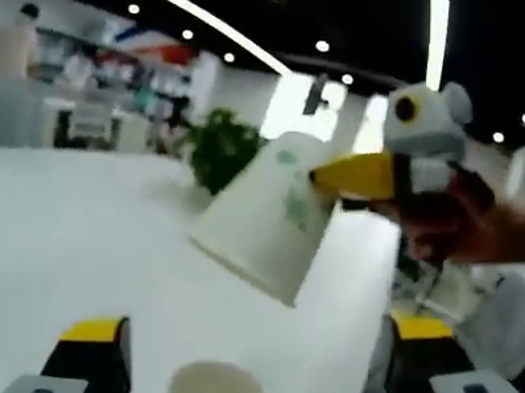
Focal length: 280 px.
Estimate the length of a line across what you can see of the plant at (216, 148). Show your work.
Physical size ≈ 21.3 cm
Edge pixels: (194, 171), (242, 123)
Apparent size = √((242 - 194)² + (171 - 123)²) = 68 px
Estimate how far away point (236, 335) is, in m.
0.378
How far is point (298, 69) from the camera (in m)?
5.424
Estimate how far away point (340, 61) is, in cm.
443.7
